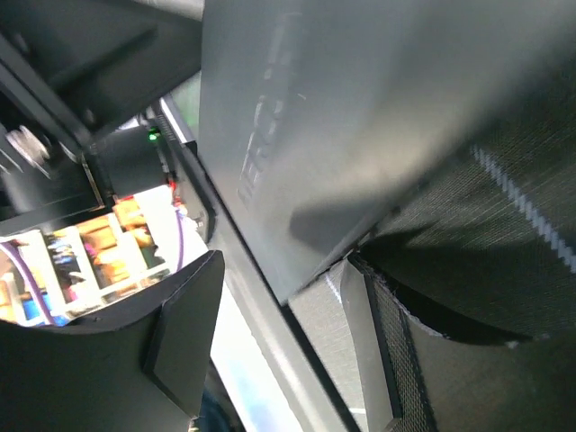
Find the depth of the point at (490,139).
84 millimeters or so.
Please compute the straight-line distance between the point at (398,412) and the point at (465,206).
Around 55 millimeters, point to point.
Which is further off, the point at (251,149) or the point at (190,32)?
The point at (251,149), it's more distant.
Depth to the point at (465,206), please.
The camera is 96 millimeters from the point at (465,206).
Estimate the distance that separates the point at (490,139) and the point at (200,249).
roughly 358 millimeters
